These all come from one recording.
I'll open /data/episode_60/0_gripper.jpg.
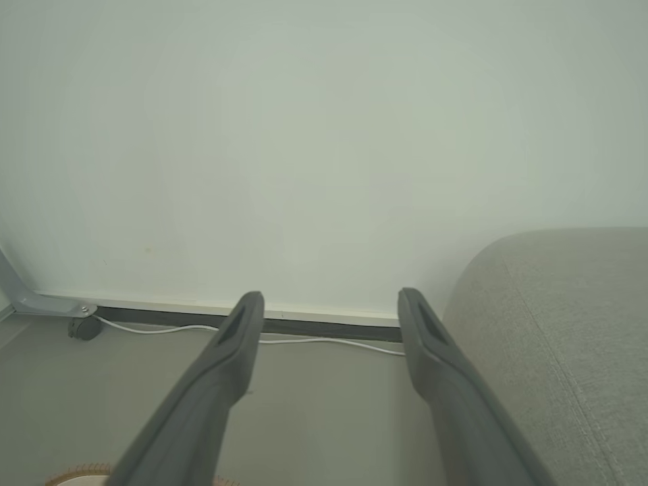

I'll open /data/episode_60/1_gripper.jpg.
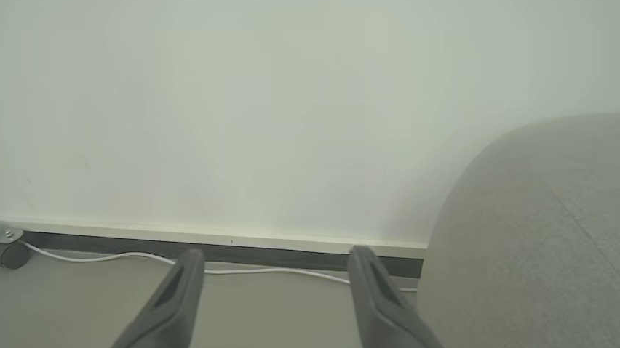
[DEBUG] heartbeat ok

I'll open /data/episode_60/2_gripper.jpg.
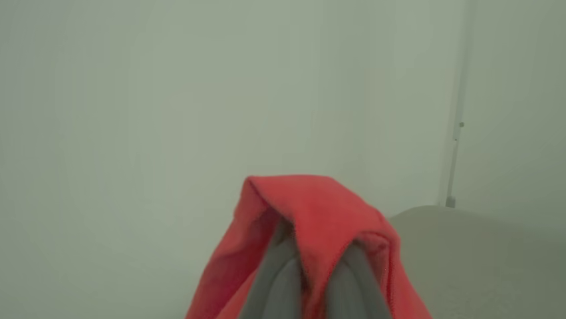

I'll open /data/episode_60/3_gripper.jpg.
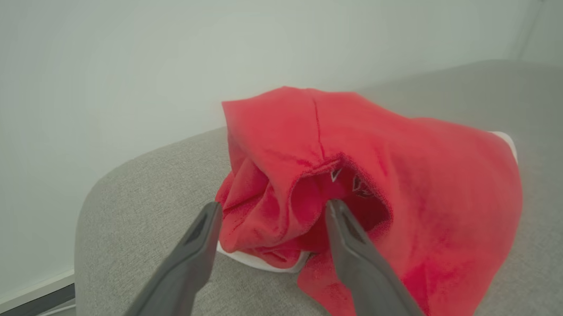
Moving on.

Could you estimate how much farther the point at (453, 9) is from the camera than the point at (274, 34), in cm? 13.0
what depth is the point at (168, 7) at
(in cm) 42.0
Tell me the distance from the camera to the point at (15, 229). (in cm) 40.1
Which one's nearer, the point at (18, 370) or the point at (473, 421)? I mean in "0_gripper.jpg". point at (473, 421)
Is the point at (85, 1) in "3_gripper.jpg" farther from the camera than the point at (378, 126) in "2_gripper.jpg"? no
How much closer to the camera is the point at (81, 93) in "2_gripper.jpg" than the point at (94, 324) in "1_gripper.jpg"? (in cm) 12.0
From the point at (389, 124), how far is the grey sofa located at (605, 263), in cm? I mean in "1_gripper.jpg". 35.5
